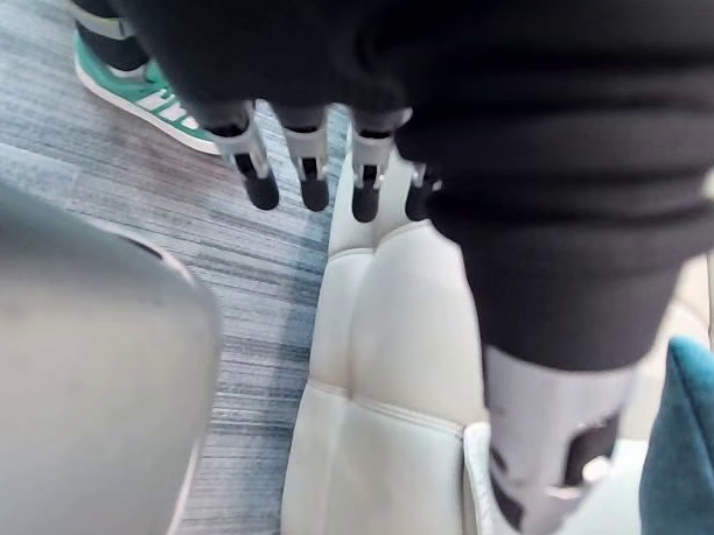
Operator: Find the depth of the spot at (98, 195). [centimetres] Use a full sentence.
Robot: The spot at (98, 195) has a depth from the camera of 52 centimetres.
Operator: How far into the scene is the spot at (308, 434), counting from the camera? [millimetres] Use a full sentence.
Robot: From the lens, the spot at (308, 434) is about 491 millimetres away.
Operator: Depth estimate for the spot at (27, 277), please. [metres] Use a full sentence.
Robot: The distance between the lens and the spot at (27, 277) is 0.08 metres.
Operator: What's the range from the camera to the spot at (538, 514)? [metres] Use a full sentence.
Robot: The distance between the lens and the spot at (538, 514) is 0.08 metres.
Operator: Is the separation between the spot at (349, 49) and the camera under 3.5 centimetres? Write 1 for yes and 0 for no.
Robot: 0
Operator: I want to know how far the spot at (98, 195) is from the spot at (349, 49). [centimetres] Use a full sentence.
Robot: The real-world distance between the spot at (98, 195) and the spot at (349, 49) is approximately 59 centimetres.
